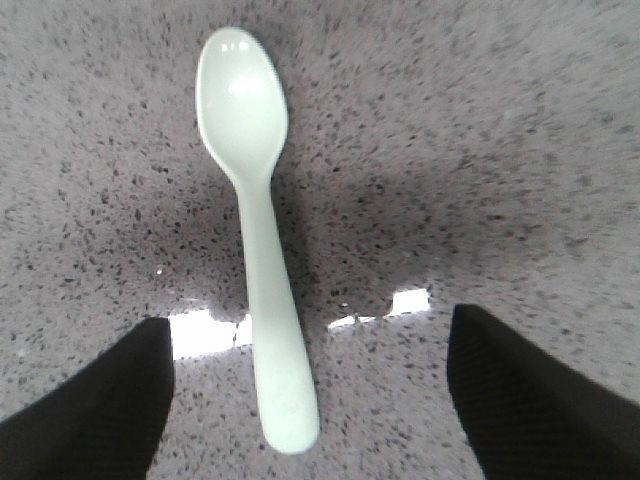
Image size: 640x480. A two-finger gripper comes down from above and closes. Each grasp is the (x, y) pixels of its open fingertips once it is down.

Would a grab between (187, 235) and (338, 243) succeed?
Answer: Yes

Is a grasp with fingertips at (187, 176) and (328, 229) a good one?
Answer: No

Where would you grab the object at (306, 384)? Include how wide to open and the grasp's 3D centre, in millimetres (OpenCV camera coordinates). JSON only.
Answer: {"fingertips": [[216, 253], [308, 235]], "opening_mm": 38, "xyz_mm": [-18, 10, 197]}

